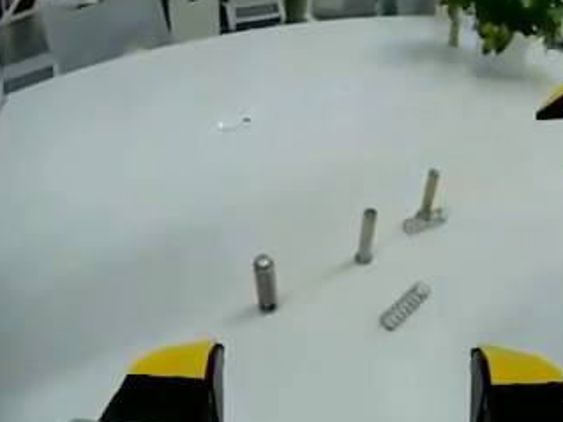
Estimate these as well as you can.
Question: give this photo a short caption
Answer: little pins and springs on a white table

Question: Guess how far the point at (431, 352) is from the lens. Report lengths in cm. Round it. Spell it out.
Answer: Twenty-six centimetres.

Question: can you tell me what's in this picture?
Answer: a few small metal pins and coil springs sit on a white table, with black and yellow gripper tips at the edges and some green leaves at the top right.

Question: Depth of the spring seen at (403, 304) from the viewer? Report lengths in cm. Round it. Spell it out.
Answer: Thirty centimetres.

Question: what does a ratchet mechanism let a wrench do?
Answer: turn a fastener one way, swing back freely

Question: Is the point at (64, 311) located more distant from the camera compared to the point at (530, 375)? Write 1 for yes and 0 for no.
Answer: 1

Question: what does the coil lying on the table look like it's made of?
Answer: shiny metal wire

